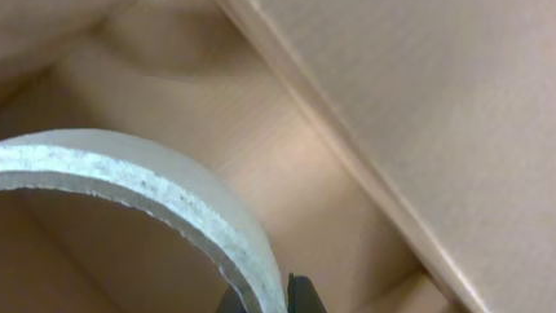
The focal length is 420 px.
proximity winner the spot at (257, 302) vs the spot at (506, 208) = the spot at (257, 302)
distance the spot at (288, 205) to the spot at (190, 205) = 5.0 inches
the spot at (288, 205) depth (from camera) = 7.9 inches
